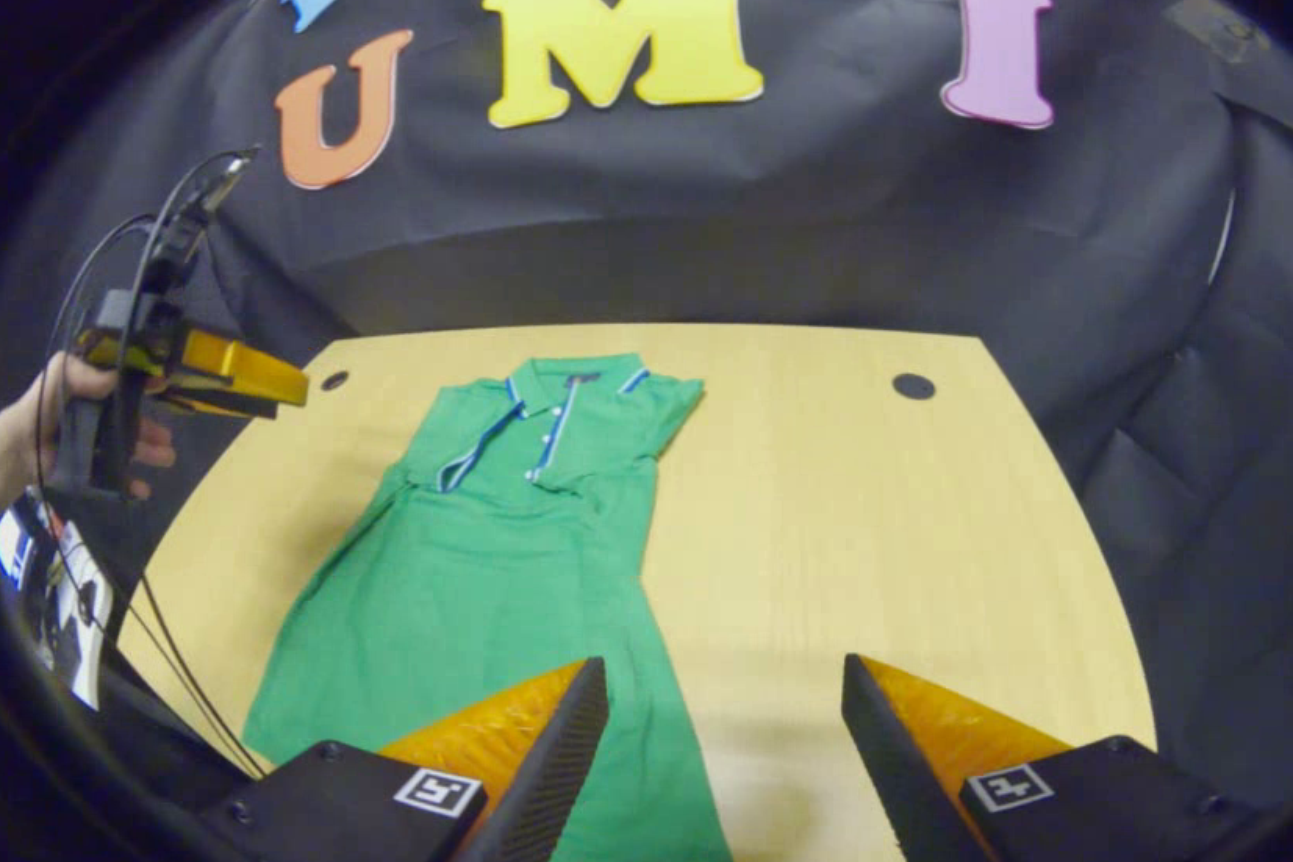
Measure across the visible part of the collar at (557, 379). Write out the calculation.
True size ≈ 16.6 cm
Edge pixels: (510, 393), (640, 357)
Size in pixels = √((640 - 510)² + (393 - 357)²) = 135 px
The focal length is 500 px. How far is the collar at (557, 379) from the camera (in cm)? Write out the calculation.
Depth = focal length × true size / size in pixels = 500 × 16.6 / 135 = 61.5 cm
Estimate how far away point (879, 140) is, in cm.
45.5
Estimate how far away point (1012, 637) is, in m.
0.298
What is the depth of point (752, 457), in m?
0.469
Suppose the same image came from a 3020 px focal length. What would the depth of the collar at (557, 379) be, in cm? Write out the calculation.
Depth = focal length × true size / size in pixels = 3020 × 16.6 / 135 = 371.3 cm
